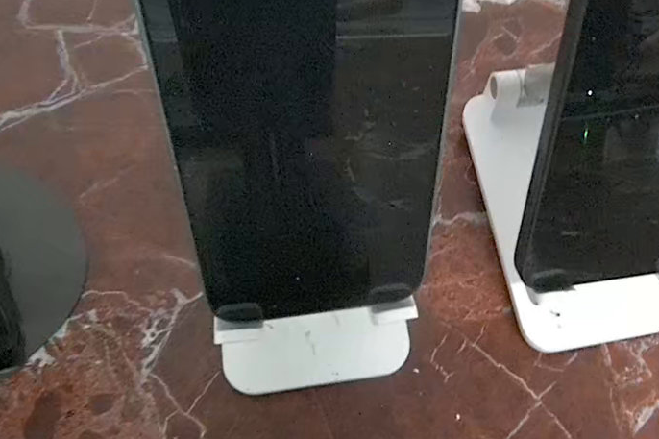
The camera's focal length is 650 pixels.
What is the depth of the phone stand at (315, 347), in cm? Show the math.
Real size ≈ 6.6 cm
Edge pixels: (222, 357), (409, 338)
Size in the image = sqrt((409 - 222)^2 + (357 - 338)^2) = 188 px
Distance from the camera = focal length * real size / size in the image = 650 * 6.6 / 188 = 22.8 cm
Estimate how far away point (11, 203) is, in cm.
24.3
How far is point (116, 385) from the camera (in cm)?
22.3
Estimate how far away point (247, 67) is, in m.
0.15
